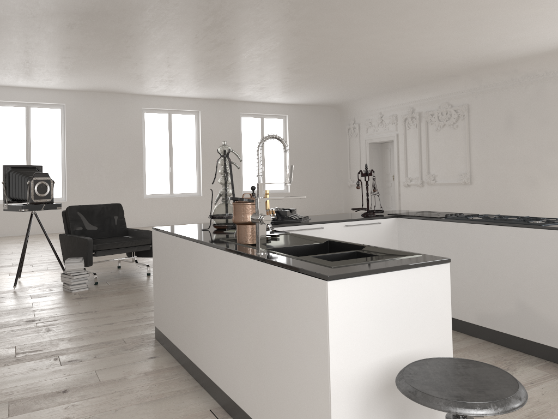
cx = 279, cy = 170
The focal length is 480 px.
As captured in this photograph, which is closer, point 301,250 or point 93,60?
point 301,250

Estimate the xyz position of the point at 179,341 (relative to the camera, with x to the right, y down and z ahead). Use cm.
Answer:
(-68, 116, 328)

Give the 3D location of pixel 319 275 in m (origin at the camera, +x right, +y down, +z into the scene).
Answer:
(0.15, 0.39, 1.78)

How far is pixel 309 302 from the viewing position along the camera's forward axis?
72.5 inches

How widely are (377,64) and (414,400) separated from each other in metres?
10.1

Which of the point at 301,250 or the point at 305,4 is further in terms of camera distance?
the point at 305,4

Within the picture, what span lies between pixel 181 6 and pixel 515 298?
5826mm

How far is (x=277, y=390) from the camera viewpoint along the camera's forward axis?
81.7 inches

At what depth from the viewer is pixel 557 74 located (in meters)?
10.6

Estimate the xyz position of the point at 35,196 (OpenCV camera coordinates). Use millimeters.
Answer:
(-3038, 314, 6002)

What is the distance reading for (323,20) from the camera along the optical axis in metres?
7.84

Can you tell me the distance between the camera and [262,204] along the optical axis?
232 centimetres

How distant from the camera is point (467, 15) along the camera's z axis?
307 inches

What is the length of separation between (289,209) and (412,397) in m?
2.82

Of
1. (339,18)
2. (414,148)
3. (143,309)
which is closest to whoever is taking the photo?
(143,309)

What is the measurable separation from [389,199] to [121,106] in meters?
8.97

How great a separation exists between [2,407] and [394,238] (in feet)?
10.4

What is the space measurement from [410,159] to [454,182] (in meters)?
1.81

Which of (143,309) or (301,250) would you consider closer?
(301,250)

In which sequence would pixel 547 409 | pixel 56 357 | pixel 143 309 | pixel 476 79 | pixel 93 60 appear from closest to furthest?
1. pixel 547 409
2. pixel 56 357
3. pixel 143 309
4. pixel 93 60
5. pixel 476 79

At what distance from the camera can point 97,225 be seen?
22.1 ft

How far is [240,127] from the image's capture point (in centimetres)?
1565

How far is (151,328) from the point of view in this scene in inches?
162
